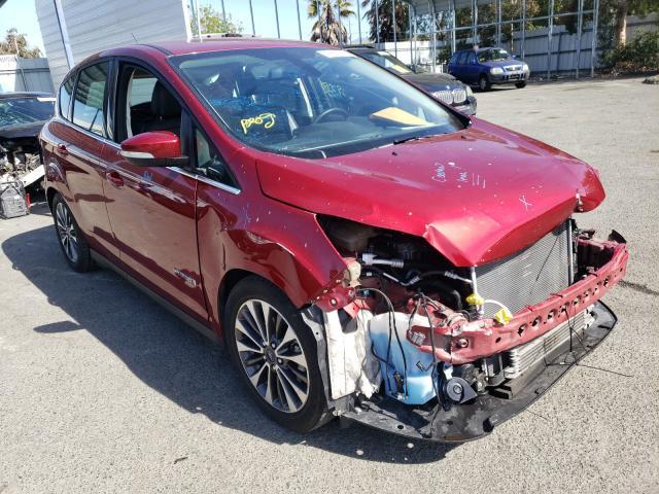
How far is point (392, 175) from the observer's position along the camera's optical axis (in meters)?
2.62

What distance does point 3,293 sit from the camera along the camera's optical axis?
528 centimetres

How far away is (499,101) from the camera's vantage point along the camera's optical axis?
19.4 metres

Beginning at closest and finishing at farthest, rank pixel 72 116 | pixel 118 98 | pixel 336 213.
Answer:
pixel 336 213 → pixel 118 98 → pixel 72 116

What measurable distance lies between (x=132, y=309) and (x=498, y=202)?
3226 mm

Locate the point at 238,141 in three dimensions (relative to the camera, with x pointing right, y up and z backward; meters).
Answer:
(-0.46, 0.54, -2.94)

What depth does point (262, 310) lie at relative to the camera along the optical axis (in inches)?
110

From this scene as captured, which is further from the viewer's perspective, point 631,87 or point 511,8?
point 511,8

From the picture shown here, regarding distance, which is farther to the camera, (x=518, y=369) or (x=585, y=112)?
(x=585, y=112)

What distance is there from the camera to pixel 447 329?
2.31 m

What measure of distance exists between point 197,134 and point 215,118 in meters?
0.14

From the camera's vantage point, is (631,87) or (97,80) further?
(631,87)

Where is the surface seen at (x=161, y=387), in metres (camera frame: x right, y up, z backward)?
(-1.01, -0.85, -3.47)

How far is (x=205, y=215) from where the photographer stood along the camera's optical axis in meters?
2.99

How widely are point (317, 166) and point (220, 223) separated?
0.58 meters

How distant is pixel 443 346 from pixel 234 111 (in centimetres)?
172

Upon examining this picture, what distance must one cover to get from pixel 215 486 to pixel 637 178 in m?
6.67

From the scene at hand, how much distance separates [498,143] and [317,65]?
4.47 feet

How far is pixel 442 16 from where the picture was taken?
43.9 m

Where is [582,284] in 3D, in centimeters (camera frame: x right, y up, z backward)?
(120, -18, -273)

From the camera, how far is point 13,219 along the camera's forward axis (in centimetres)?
817

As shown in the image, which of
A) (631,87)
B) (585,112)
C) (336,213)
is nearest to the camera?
(336,213)

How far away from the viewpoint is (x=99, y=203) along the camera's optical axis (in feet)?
14.1
